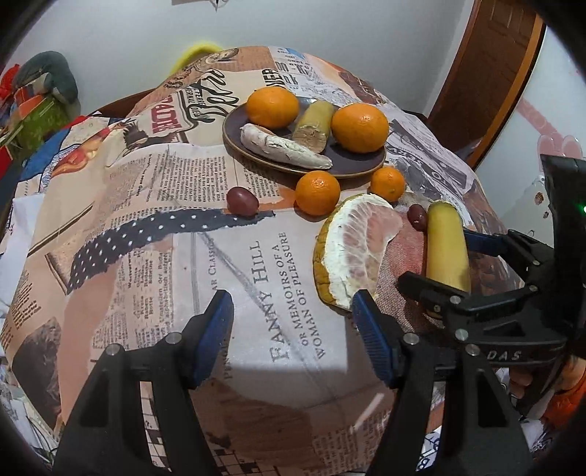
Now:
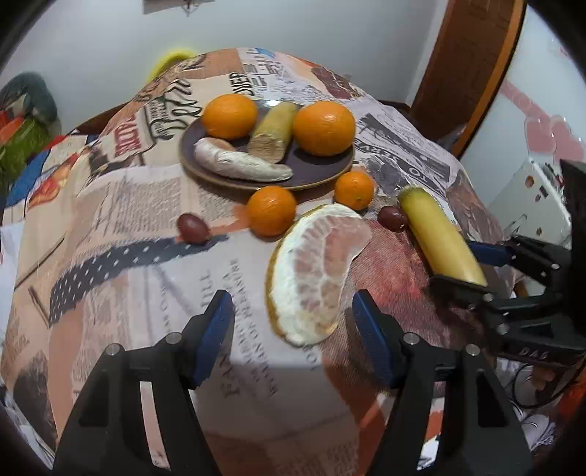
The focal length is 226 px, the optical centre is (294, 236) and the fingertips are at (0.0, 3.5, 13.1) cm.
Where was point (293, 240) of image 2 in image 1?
[342, 217]
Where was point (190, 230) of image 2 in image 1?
[241, 202]
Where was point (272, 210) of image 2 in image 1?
[321, 191]
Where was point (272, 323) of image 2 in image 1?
[320, 290]
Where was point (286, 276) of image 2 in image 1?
[337, 248]
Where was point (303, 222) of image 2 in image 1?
[348, 204]
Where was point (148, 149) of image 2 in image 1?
[189, 129]
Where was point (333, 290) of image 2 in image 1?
[374, 265]
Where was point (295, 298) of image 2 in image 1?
[345, 267]
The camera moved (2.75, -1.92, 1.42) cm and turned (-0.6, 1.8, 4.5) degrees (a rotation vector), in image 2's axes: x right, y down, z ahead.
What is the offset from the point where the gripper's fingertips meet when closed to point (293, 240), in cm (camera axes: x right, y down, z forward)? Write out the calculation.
Match in image 1: (342, 217)
Lens distortion: small
With the camera's turn undone = (342, 217) rotated by (0.6, -1.8, -4.5) degrees = (333, 211)
Disparity in x = 333 − 293 = 40 px
Pixels from centre = 333 − 294 = 39 px
Depth = (focal length × move right − pixels from centre × move ahead) / disparity = (226 × 2.75 − 39 × 1.42) / 40 = (621.5 − 55.38) / 40 = 566.12 / 40 = 14.2 cm
Right of the camera = (x − centre x) × depth / focal length = (293 − 294) × 14.2 / 226 = -0.1 cm
Down from the camera = (y − centre y) × depth / focal length = (240 − 236) × 14.2 / 226 = 0.3 cm
From the fingertips = (right, down, depth) − fingertips = (-0.1, 0.3, 14.2) − (0.0, 3.5, 13.1) = (-0.1, -3.2, 1.1) cm
Is that point where the fingertips would close? no
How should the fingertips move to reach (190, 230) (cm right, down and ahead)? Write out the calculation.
Match in image 1: (241, 202)
Lens distortion: too large to triangulate
Depth by eye ≈ 14.9 cm
Right of the camera ≈ -7.4 cm
Down from the camera ≈ -0.4 cm
From the fingertips = (right, down, depth) − fingertips = (-7.4, -0.4, 14.9) − (0.0, 3.5, 13.1) = (-7.4, -3.9, 1.8) cm
Is that point where the fingertips would close? no
